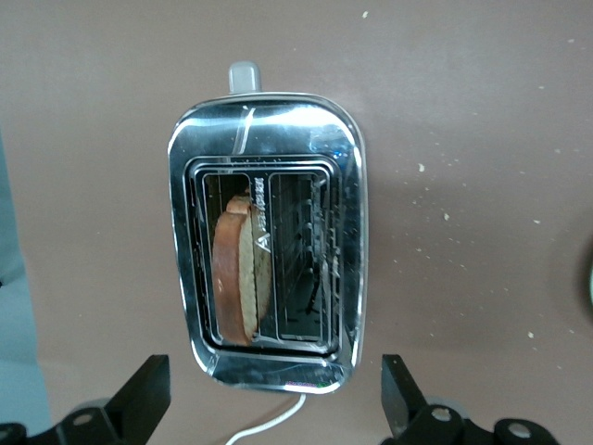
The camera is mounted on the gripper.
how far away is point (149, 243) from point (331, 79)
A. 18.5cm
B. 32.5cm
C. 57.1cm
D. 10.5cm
B. 32.5cm

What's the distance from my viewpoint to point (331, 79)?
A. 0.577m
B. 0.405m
B. 0.405m

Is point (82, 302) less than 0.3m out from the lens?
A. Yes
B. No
B. No

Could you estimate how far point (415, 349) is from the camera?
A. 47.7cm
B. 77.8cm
A. 47.7cm

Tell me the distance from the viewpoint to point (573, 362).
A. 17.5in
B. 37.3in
A. 17.5in

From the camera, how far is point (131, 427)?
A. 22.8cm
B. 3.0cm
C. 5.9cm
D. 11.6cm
D. 11.6cm

